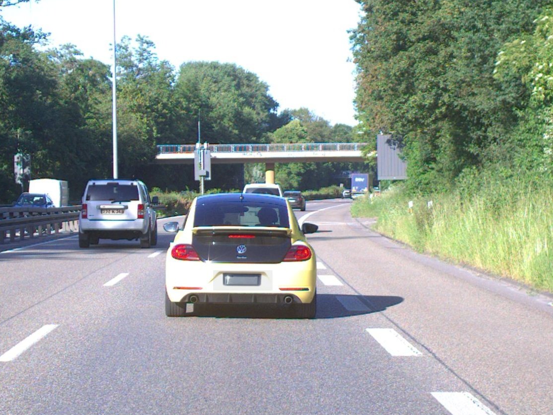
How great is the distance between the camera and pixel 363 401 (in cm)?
1236

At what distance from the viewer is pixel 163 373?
14.0 meters

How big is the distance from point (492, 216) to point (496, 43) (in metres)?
17.1

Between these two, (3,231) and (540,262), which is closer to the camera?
(540,262)

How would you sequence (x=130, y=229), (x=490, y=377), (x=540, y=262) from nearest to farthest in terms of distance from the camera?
(x=490, y=377) → (x=540, y=262) → (x=130, y=229)

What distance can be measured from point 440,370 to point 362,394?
6.23 ft

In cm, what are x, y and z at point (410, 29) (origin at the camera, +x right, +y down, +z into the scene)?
(465, -612, 5907)

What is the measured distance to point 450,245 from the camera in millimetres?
39414

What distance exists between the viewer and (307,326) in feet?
62.0

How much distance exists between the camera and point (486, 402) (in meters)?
12.4

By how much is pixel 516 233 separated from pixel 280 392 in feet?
58.6

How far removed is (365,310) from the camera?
21.3 m

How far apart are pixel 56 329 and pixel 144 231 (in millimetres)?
25242

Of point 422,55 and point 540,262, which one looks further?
point 422,55

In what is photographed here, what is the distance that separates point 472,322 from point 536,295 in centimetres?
566

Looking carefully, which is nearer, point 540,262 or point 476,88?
point 540,262

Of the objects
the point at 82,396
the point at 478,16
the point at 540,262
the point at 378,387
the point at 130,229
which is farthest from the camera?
the point at 478,16

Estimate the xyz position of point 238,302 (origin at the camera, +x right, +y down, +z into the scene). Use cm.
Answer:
(-42, 102, 1846)

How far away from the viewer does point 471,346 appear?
16.8m

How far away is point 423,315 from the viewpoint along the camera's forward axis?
20380 millimetres

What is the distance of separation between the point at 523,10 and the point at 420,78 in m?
10.6

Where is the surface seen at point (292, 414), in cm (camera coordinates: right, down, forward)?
(11, 140, 1154)

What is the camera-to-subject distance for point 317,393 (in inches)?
502
